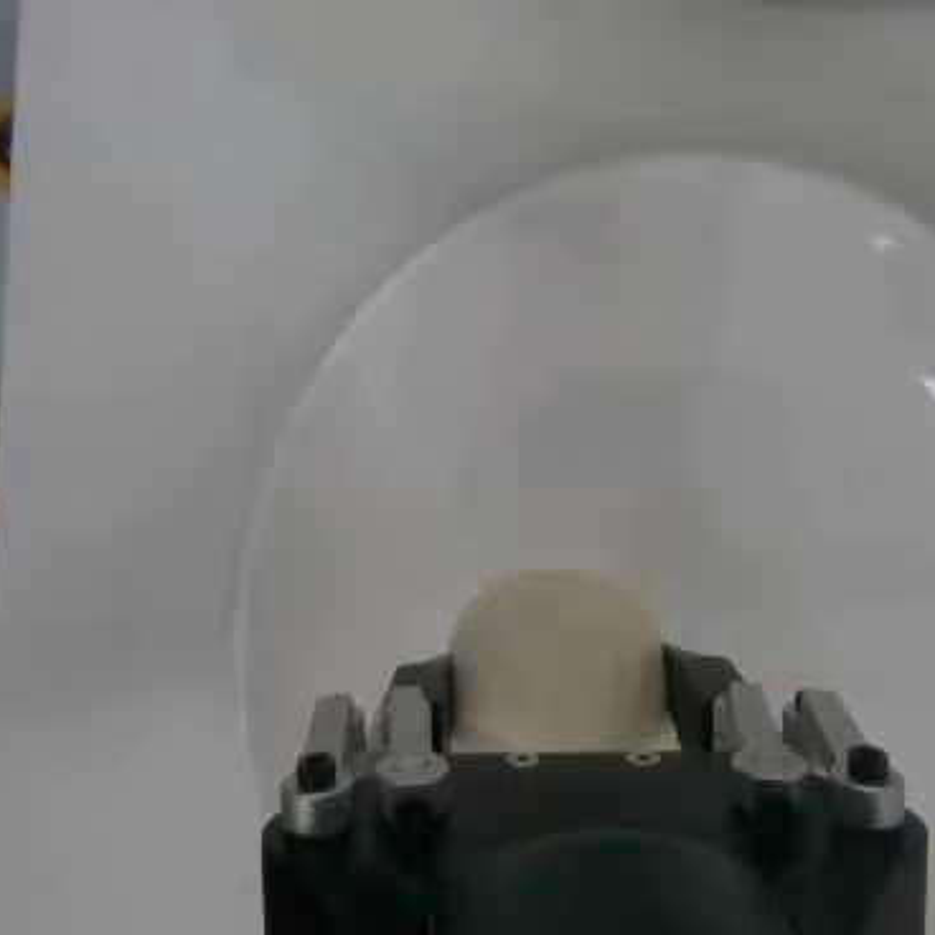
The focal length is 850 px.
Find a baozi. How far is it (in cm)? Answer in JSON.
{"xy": [557, 631], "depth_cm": 22.8}
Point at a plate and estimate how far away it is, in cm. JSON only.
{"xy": [722, 382], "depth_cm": 30.5}
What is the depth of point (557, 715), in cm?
21.9
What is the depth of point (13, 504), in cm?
27.0
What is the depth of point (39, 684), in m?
0.27
